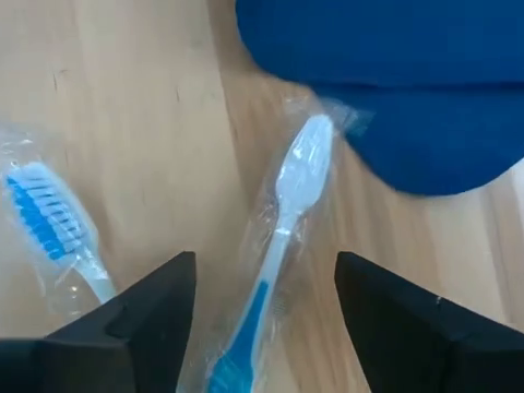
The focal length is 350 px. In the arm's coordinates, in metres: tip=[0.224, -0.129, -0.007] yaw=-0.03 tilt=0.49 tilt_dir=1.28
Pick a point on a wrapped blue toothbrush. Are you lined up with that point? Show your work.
Wrapped blue toothbrush: at (273, 246)
Going straight down, the gripper lands at: (272, 261)
Offset right in the picture: about -0.001 m
Offset up in the picture: about 0.004 m
Picture right, in the arm's axes = (cos(yaw), sin(yaw)) = (cos(-0.03), sin(-0.03)) = (1.000, -0.030)
Picture up, in the arm's axes = (-sin(yaw), cos(yaw)) = (0.030, 1.000)
Move = offset right * picture right + offset up * picture up = -0.001 * (1.000, -0.030) + 0.004 * (0.030, 1.000) = (-0.001, 0.004) m
Target = tip + move = (0.224, -0.129) + (-0.001, 0.004) = (0.223, -0.125) m
Distance to move = sqrt((-0.001)^2 + 0.004^2) = 0.004 m
Lined up (within 0.02 m)? 0.004 < 0.02, so yes
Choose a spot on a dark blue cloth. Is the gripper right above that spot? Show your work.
Dark blue cloth: at (436, 75)
Going straight down, the gripper lands at: (272, 261)
Offset right in the picture: about 0.063 m
Offset up in the picture: about 0.066 m
Picture right, in the arm's axes = (cos(yaw), sin(yaw)) = (cos(-0.03), sin(-0.03)) = (1.000, -0.030)
Picture up, in the arm's axes = (-sin(yaw), cos(yaw)) = (0.030, 1.000)
Move = offset right * picture right + offset up * picture up = 0.063 * (1.000, -0.030) + 0.066 * (0.030, 1.000) = (0.065, 0.064) m
Target = tip + move = (0.224, -0.129) + (0.065, 0.064) = (0.289, -0.065) m
Distance to move = sqrt(0.065^2 + 0.064^2) = 0.091 m
Lined up (within 0.02 m)? 0.091 >= 0.02, so no
